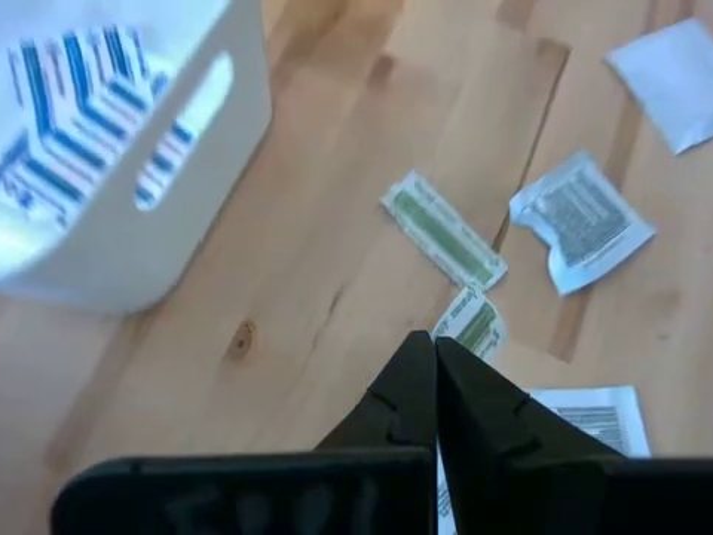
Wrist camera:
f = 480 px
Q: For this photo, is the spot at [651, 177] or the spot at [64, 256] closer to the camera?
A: the spot at [64, 256]
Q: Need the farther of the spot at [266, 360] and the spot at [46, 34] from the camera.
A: the spot at [46, 34]
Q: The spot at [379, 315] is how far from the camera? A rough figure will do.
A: 198 mm
